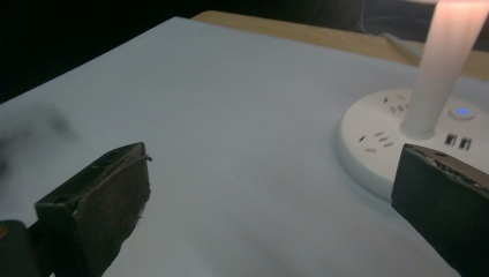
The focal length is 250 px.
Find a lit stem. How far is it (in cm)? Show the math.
Pixel: (445, 64)
Endpoints: (422, 57), (459, 73)
Apparent span = √((459 - 422)² + (73 - 57)²) = 40 px
Actual span ≈ 2.4 cm
Depth = focal length · actual span / apparent span = 250 · 2.4 / 40 = 15.0 cm
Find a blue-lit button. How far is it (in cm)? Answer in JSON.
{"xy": [461, 112], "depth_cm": 20.1}
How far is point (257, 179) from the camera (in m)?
0.23
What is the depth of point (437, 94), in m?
0.17
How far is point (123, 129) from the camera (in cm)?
33.0
